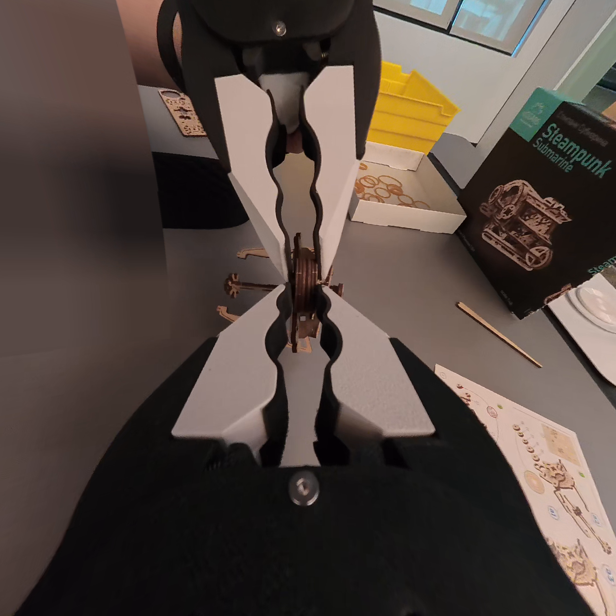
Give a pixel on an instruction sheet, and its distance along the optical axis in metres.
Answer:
(533, 466), 0.210 metres

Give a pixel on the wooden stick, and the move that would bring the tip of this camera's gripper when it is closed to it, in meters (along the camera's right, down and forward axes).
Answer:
(496, 333), offset (0.216, 0.042, 0.140)

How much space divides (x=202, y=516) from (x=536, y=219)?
392mm

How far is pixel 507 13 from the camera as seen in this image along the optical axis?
85.09 inches

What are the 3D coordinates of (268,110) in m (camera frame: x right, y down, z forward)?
(-0.019, -0.095, 0.125)

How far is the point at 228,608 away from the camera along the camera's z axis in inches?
1.47

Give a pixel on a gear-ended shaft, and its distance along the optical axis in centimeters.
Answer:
(240,286), 16.9 centimeters

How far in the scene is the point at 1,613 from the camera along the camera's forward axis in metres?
0.12

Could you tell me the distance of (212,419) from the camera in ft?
0.22

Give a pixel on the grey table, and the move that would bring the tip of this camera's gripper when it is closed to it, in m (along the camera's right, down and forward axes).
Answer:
(416, 283), offset (0.136, -0.017, 0.165)

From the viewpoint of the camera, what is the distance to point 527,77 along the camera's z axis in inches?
95.89

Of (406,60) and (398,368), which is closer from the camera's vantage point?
(398,368)

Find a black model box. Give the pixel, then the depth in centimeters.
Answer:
[546,213], 28.0 centimeters

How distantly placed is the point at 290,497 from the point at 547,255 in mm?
364

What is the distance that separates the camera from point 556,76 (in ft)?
7.26

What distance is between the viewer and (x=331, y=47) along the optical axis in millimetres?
120

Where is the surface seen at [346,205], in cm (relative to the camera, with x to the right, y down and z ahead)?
(2.1, -5.6, 14.0)

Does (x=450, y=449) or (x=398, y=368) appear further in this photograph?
(x=398, y=368)

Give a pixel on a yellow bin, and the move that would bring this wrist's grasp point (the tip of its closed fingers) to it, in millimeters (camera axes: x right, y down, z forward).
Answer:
(410, 110), offset (165, -304, 261)

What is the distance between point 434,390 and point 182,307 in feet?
0.72

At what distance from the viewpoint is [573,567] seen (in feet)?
0.56

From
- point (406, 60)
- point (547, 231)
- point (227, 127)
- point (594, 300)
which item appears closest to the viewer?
point (227, 127)

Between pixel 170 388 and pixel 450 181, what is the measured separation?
60.1cm
